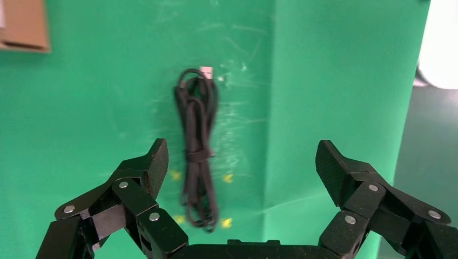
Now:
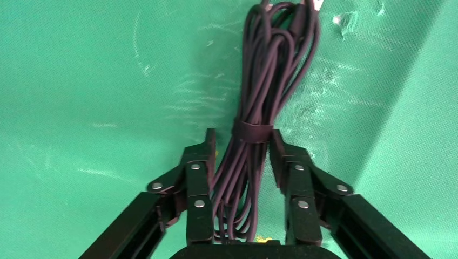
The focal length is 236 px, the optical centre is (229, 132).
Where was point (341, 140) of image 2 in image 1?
[249, 146]
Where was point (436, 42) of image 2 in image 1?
[281, 76]
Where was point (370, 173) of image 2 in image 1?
[275, 161]
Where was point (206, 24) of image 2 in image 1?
[149, 101]
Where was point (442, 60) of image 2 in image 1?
[288, 85]
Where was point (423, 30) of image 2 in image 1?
[271, 72]
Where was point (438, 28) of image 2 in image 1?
[278, 69]
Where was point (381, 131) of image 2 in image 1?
[271, 134]
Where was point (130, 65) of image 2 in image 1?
[114, 134]
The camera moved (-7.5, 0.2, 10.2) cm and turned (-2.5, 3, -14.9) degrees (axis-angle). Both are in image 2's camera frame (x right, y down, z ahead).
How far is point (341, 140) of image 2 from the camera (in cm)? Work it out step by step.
Same point in image 1: (249, 146)
Lens distortion: small
Without the rotation = (249, 146) rotated by (2.5, -3, 14.9) degrees = (234, 139)
Disparity in x = 234 - 341 = -107 px
Pixels from centre = 234 - 229 = 5 px
Depth = (focal length * move right - pixels from centre * move ahead) / disparity = (236 * (-7.5) - 5 * 10.2) / (-107) = (-1770 - 51) / (-107) = -1821 / (-107) = 17.0 cm
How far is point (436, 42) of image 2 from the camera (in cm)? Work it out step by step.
Same point in image 1: (281, 76)
Lens distortion: small
Without the rotation = (281, 76) rotated by (2.5, -3, 14.9) degrees = (283, 80)
Disparity in x = 283 - 436 = -153 px
Pixels from centre = 283 - 229 = 54 px
Depth = (focal length * move right - pixels from centre * move ahead) / disparity = (236 * (-7.5) - 54 * 10.2) / (-153) = (-1770 - 550.8) / (-153) = -2320.8 / (-153) = 15.2 cm
